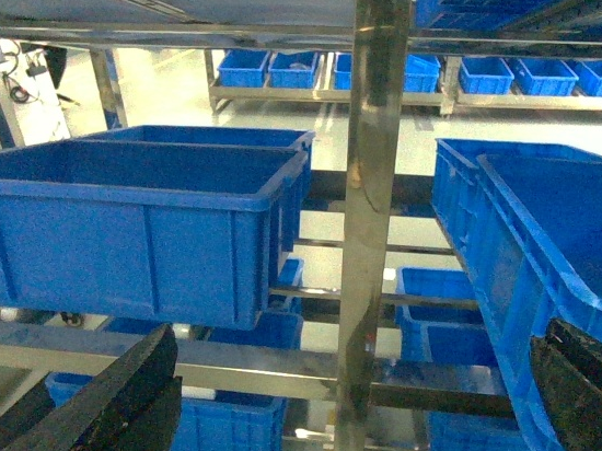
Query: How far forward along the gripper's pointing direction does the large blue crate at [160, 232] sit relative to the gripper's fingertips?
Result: Projected onto the approach axis, the distance from the fingertips to the large blue crate at [160, 232] comes to 0.356 m.
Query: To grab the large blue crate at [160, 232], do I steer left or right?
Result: Horizontally, the large blue crate at [160, 232] is offset from the gripper to the left.
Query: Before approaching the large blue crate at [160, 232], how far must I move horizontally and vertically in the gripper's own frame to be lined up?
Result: The alignment correction needed for the large blue crate at [160, 232] in the tool frame is 0.189 m left and 0.185 m down.
